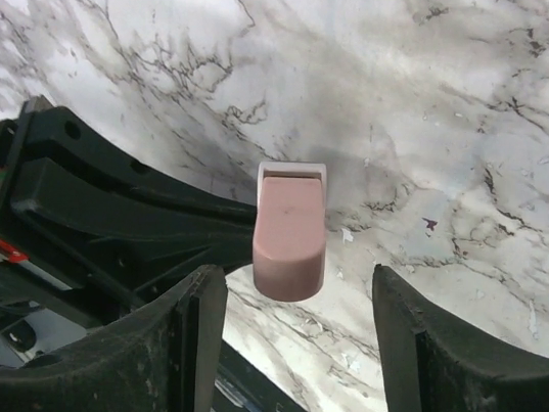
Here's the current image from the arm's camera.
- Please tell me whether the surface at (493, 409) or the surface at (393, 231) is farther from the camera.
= surface at (393, 231)
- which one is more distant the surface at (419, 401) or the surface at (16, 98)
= surface at (16, 98)
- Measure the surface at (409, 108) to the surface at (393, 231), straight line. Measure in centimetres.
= 5.9
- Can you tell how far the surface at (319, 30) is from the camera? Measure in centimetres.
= 18.0
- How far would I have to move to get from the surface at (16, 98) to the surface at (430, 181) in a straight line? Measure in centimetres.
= 36.4
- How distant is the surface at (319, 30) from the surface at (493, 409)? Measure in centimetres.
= 16.3
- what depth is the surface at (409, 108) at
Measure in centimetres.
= 17.0
